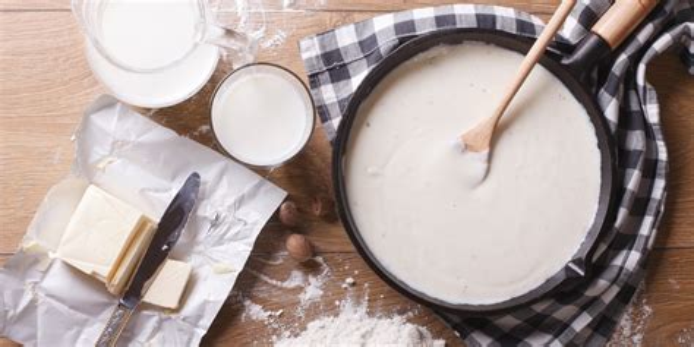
| breadth of the cast iron skillet at (x=564, y=76) | 10 inches |
| the glass of milk at (x=262, y=114) grip opening | 4 inches |
| gripper opening for the sliced butter at (x=100, y=233) | 3 inches |
